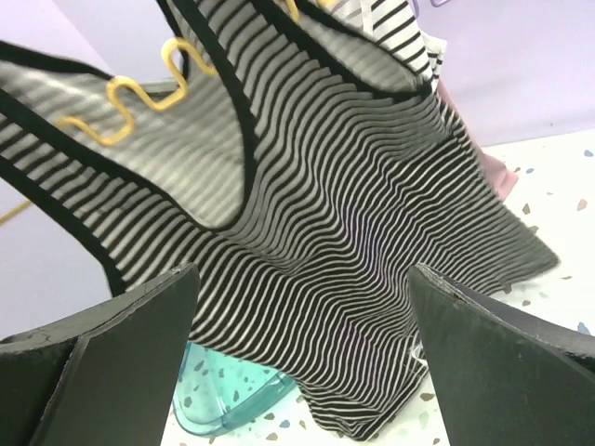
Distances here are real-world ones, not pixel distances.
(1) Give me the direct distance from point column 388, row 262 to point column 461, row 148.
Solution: Approximately 5.4 inches.
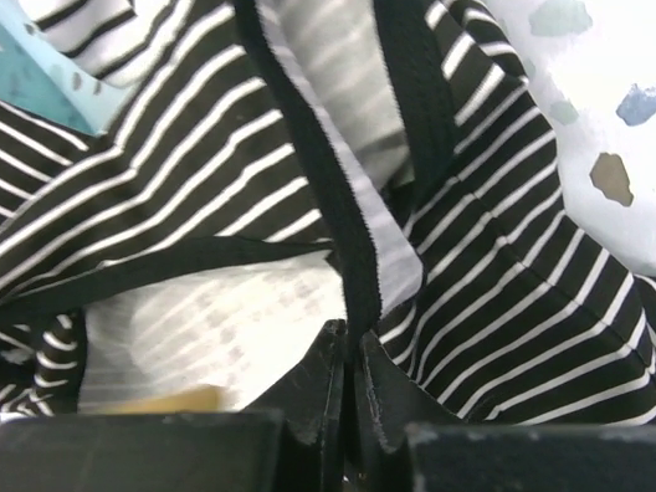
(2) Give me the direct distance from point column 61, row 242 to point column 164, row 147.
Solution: Approximately 2.3 inches.
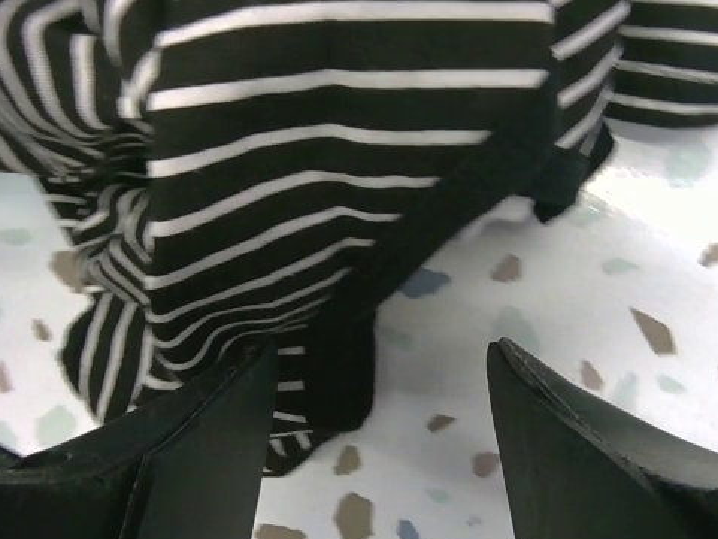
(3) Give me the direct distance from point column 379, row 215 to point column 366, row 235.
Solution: Approximately 0.2 inches.
